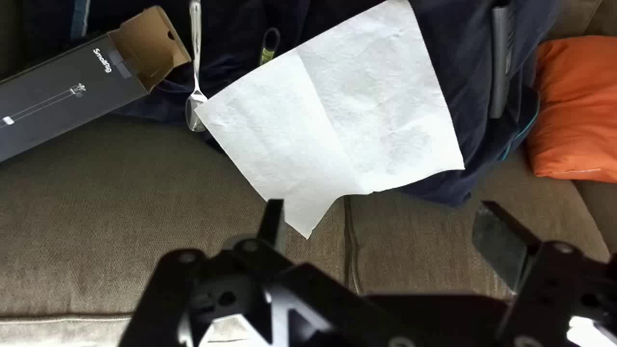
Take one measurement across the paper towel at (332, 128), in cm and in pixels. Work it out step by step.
Real size ≈ 33.3 cm
Edges: (242, 172), (437, 79)
Apparent size = √((437 − 242)² + (172 − 79)²) = 216 px
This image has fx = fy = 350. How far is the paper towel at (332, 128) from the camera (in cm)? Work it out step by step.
Distance from the camera = focal length × real size ÷ apparent size = 350 × 33.3 ÷ 216 = 54.0 cm
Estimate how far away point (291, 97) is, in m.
0.547
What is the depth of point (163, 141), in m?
0.597
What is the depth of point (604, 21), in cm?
79.6
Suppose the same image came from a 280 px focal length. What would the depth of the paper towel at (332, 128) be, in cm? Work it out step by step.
Distance from the camera = focal length × real size ÷ apparent size = 280 × 33.3 ÷ 216 = 43.2 cm
